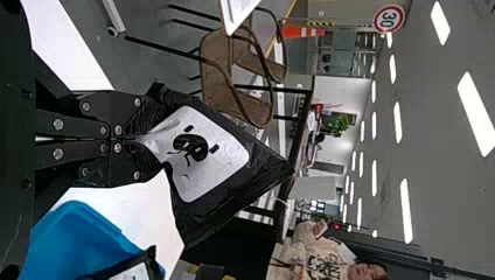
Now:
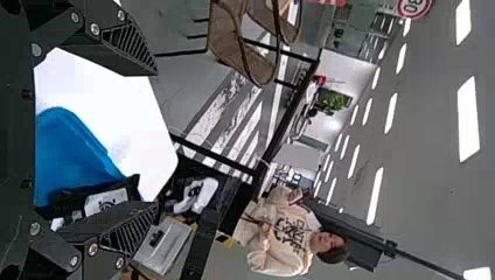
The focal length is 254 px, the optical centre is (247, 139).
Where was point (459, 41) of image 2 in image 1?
[443, 42]
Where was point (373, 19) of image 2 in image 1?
[355, 39]
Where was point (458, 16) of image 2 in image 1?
[434, 21]
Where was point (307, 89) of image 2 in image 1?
[307, 119]
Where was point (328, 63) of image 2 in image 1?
[324, 87]
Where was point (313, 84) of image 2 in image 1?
[312, 113]
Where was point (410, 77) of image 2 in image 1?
[407, 83]
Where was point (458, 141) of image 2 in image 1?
[474, 138]
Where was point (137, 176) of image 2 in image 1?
[153, 248]
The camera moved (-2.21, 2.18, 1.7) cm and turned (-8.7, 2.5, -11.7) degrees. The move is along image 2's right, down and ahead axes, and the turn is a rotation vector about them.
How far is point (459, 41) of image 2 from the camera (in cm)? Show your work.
Match in image 1: (443, 42)
Lens distortion: small
With the camera's turn undone = (443, 42) rotated by (8.7, -2.5, 11.7) degrees = (456, 43)
Disparity in x = 456 - 459 = -3 px, too small to triangulate
Depth by eye ≈ 401.4 cm
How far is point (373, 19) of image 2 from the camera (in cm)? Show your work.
Match in image 1: (355, 39)
Lens distortion: small
With the camera's turn undone = (355, 39) rotated by (8.7, -2.5, 11.7) degrees = (372, 19)
Disparity in x = 372 - 373 = -1 px, too small to triangulate
Depth by eye ≈ 877.8 cm
